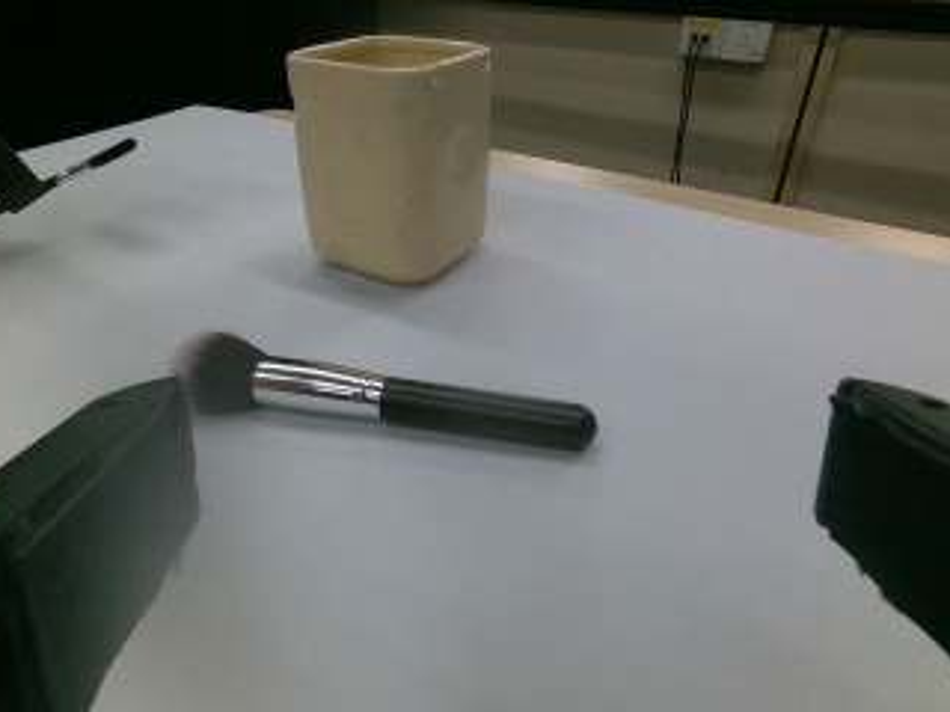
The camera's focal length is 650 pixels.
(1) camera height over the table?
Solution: around 16.7 cm
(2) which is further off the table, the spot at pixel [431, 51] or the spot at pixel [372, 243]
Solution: the spot at pixel [431, 51]
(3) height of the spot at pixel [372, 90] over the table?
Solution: around 10.0 cm
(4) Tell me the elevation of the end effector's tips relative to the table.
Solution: around 9.6 cm
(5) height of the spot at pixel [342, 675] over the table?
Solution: around 0.0 cm
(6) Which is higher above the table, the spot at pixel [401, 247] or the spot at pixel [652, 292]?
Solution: the spot at pixel [401, 247]
